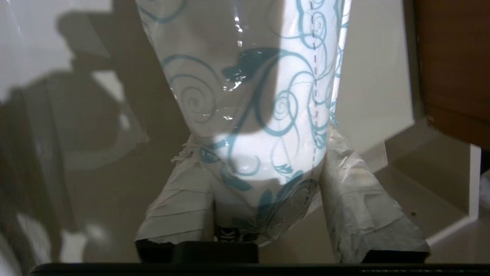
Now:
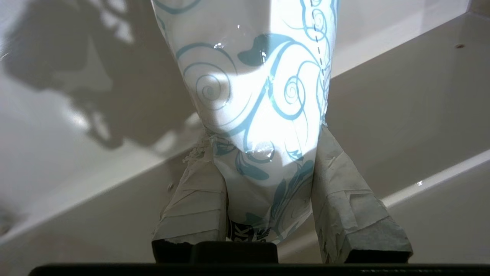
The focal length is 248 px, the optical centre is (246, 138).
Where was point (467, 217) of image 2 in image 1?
out of view
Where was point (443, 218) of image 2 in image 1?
out of view
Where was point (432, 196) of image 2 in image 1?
out of view
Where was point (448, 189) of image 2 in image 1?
out of view
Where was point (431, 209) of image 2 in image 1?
out of view
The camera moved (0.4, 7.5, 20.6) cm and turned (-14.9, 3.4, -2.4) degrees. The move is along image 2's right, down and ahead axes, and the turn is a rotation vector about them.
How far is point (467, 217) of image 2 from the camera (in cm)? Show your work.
Same point in image 1: out of view, so can't triangulate
Depth ≈ 14.8 cm
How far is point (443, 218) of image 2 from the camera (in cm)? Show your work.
Same point in image 1: out of view, so can't triangulate
Depth ≈ 15.1 cm
